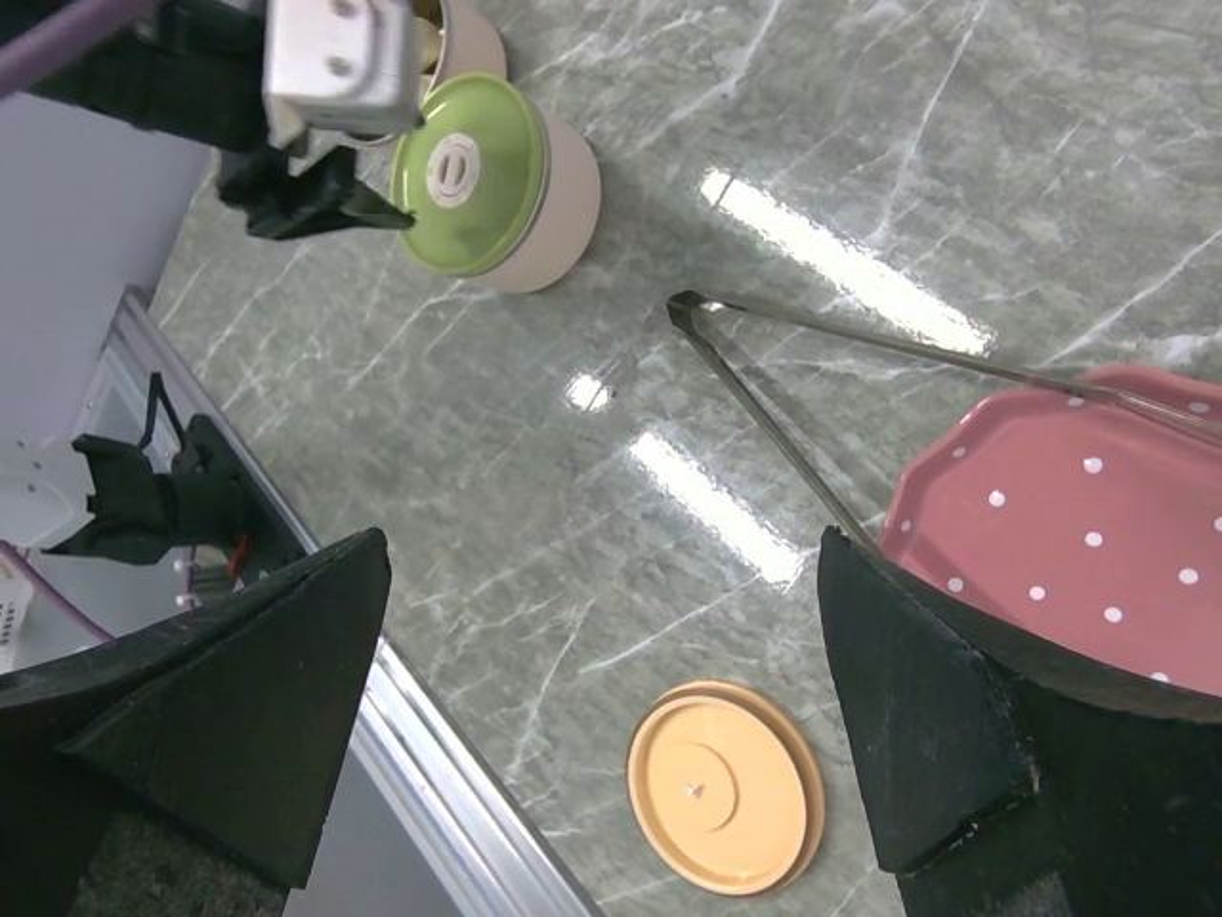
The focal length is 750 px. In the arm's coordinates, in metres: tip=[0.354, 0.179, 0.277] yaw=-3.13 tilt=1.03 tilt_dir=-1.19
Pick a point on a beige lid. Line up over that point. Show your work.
Beige lid: at (722, 774)
Going straight down, the gripper lands at: (886, 517)
Gap right in the picture ~ -0.092 m
Gap up in the picture ~ -0.141 m
Picture right, in the arm's axes = (cos(yaw), sin(yaw)) = (cos(-3.13), sin(-3.13)) = (-1.000, -0.012)
Picture up, in the arm's axes = (-sin(yaw), cos(yaw)) = (0.012, -1.000)
Move = gap right * picture right + gap up * picture up = -0.092 * (-1.000, -0.012) + (-0.141) * (0.012, -1.000) = (0.090, 0.142) m
New position = tip + move = (0.354, 0.179) + (0.090, 0.142) = (0.444, 0.321) m
Length of the move = sqrt(0.090**2 + 0.142**2) = 0.168 m
Already lined up (within 0.02 m)? 0.168 >= 0.02, so no
